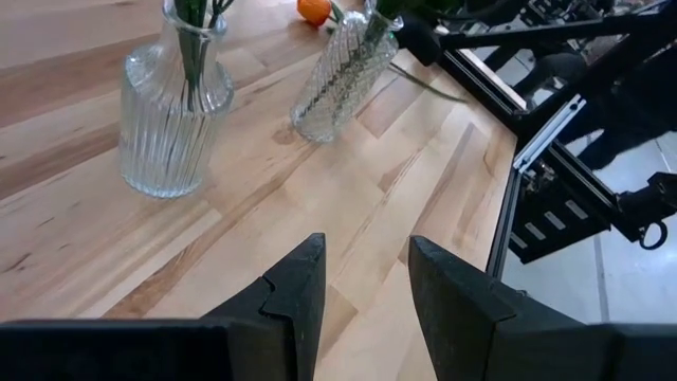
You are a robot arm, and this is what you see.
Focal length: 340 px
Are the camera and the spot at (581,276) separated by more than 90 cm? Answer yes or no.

Yes

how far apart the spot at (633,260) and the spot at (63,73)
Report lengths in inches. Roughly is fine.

139

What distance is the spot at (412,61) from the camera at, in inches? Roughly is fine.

22

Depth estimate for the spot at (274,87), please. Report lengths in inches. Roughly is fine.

14

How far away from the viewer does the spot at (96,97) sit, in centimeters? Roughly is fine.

25

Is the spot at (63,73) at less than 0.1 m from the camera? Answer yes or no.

No

